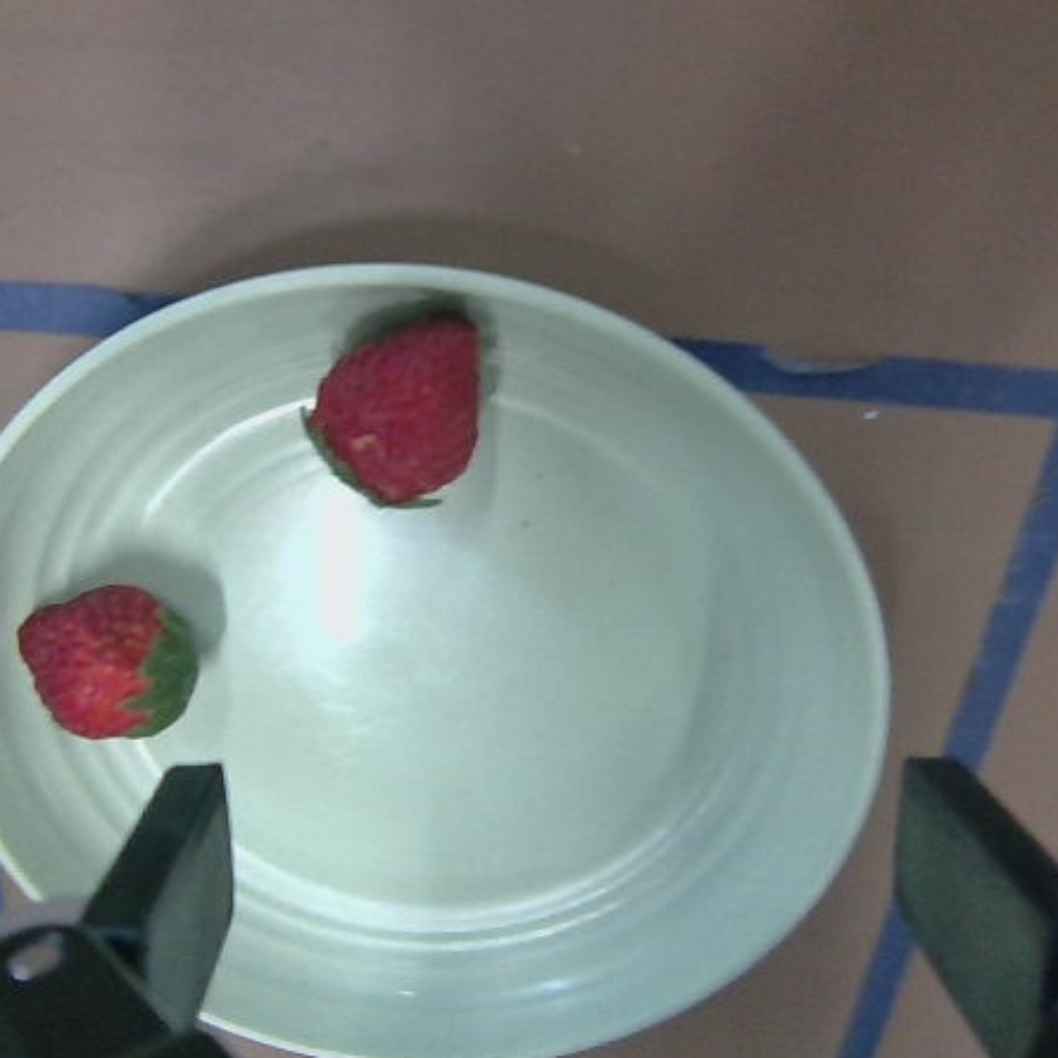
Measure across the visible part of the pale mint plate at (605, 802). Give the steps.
Actual size ≈ 19.2 cm
Edge pixels: (34, 396), (790, 929)
Size in the image = √((790 − 34)² + (929 − 396)²) = 925 px
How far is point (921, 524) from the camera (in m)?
0.228
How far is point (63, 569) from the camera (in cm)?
23.3
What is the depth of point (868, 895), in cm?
27.5
